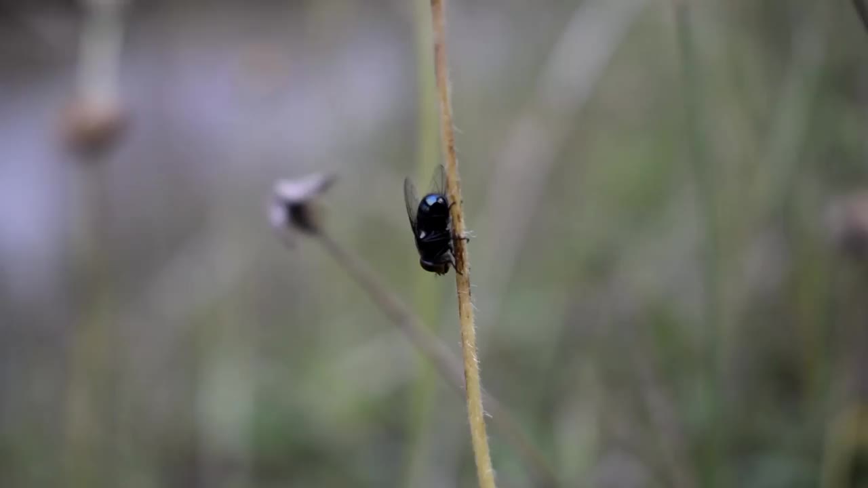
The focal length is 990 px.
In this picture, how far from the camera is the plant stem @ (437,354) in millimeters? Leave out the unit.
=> 94
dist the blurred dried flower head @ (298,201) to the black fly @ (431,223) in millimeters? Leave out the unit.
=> 12
